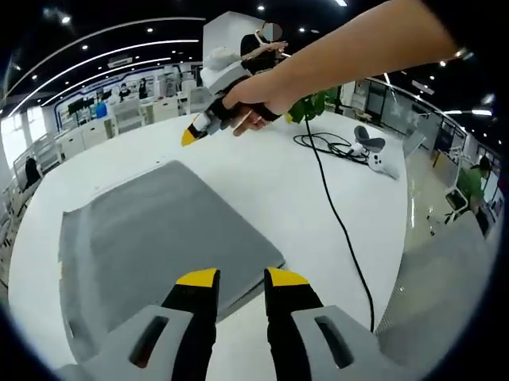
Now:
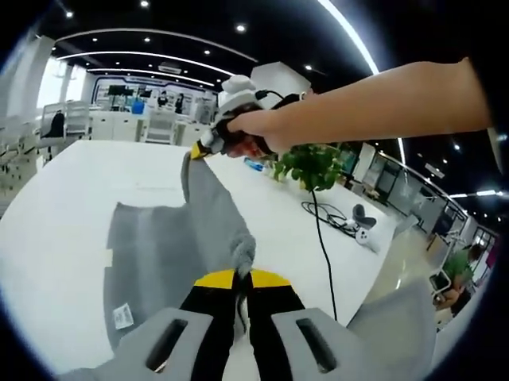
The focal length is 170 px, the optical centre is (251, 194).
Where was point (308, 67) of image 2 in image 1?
[261, 7]
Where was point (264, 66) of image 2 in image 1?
[214, 21]
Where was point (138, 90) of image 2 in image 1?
[97, 96]
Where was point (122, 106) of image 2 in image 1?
[89, 117]
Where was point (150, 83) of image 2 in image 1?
[107, 84]
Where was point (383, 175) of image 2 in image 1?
[370, 96]
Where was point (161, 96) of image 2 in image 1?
[121, 89]
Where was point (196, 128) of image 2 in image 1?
[163, 103]
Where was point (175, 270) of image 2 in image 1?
[139, 284]
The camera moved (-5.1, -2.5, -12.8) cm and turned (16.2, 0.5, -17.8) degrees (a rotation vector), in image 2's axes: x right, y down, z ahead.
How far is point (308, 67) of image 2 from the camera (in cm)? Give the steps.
Same point in image 1: (261, 7)
Lens distortion: too large to triangulate
Estimated depth ≈ 265.4 cm
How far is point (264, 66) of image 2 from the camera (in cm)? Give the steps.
Same point in image 1: (214, 21)
Lens distortion: too large to triangulate
Estimated depth ≈ 269.6 cm
